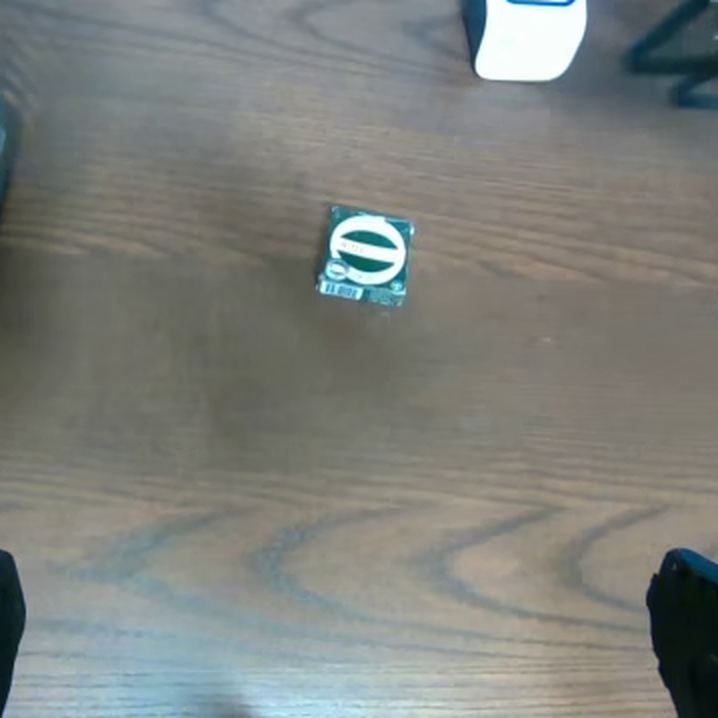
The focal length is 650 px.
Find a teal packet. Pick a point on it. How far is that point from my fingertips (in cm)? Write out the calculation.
Where the fingertips would meet: pixel (323, 588), depth ~ 9.5 cm
Teal packet: pixel (363, 275), depth ~ 47.6 cm
Forward = object depth - fingertip depth = 47.6 - 9.5 = 38.1 cm
Right of the fingertips ~ 2.5 cm
Down from the fingertips ~ -9.4 cm
Total distance = sqrt(forward**2 + right**2 + down**2) = sqrt(38.1**2 + 2.5**2 + (-9.4)**2) = 39.3 cm
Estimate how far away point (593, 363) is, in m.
0.503
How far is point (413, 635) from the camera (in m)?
0.420
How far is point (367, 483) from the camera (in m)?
0.449
